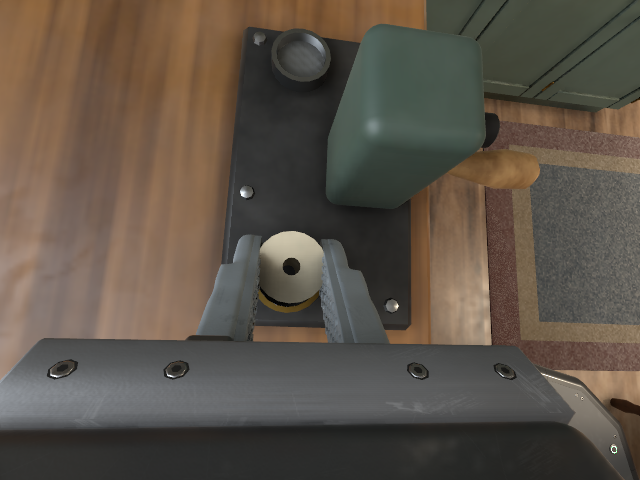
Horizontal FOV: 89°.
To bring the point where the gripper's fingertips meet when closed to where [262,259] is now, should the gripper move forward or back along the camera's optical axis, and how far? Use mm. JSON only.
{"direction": "back", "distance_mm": 19}

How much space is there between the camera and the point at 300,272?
0.14 metres

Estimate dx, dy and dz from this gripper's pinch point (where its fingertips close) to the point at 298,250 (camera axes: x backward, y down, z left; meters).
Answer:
(0.017, -0.003, -0.005)

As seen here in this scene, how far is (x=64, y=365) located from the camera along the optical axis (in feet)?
0.21

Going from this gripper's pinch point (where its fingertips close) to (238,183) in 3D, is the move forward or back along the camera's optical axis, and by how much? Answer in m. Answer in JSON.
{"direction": "forward", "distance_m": 0.040}

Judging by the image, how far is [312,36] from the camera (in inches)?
8.37

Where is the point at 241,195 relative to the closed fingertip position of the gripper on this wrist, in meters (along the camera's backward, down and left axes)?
(-0.037, -0.035, 0.033)

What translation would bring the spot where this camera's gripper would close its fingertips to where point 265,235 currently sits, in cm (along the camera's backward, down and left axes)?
(-3.7, -1.0, 1.9)

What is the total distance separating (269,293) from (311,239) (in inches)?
1.19

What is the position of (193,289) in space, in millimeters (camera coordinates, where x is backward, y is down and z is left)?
(-202, 31, 78)

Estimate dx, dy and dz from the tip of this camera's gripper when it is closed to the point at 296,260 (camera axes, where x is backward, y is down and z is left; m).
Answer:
(0.013, 0.002, -0.004)

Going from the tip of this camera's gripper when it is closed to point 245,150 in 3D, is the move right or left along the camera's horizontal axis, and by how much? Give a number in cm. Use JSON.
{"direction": "left", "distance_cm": 3.2}

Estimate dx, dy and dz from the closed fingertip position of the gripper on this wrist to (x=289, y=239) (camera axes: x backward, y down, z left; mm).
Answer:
(16, -8, -1)

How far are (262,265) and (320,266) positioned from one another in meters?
0.03

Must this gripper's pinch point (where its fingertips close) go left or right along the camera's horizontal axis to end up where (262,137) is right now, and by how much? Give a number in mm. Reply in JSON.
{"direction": "left", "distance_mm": 22}

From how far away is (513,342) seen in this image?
104.5cm

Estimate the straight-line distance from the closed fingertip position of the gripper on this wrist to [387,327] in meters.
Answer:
0.08

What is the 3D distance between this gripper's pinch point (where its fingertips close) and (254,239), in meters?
0.02

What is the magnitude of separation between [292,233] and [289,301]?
1.18 inches

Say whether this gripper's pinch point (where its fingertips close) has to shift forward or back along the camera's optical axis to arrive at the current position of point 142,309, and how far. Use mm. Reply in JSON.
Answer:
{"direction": "forward", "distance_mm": 33}
